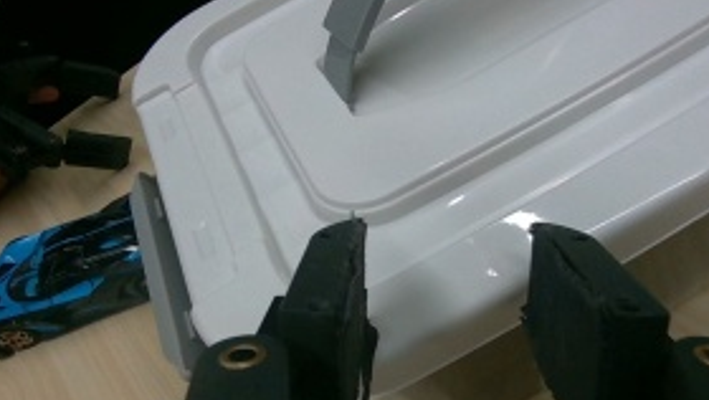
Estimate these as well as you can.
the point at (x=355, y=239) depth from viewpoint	10 cm
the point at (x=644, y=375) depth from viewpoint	7 cm
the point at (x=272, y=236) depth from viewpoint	17 cm
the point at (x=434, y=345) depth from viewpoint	12 cm
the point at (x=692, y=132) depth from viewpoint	13 cm
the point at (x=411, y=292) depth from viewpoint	12 cm
